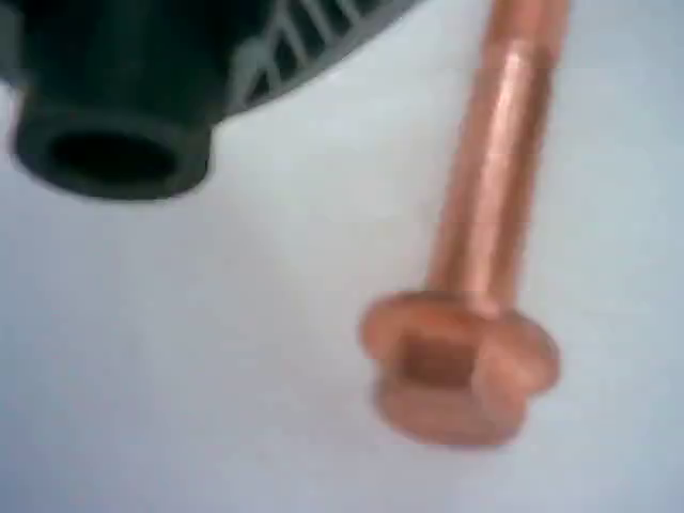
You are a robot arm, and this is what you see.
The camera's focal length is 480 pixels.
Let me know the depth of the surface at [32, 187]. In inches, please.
5.8
